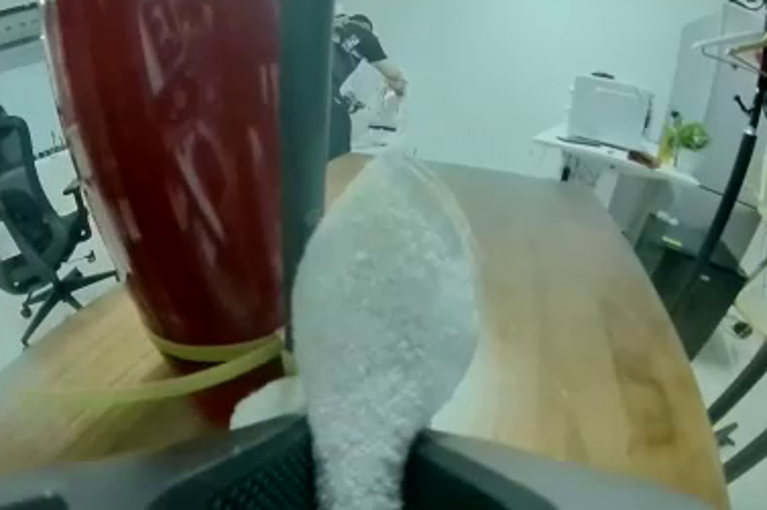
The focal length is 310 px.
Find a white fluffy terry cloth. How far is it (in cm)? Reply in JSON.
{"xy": [385, 293], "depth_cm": 7.7}
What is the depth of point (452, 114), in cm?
224.9
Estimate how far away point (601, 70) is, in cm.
144.3
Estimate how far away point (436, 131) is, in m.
2.393
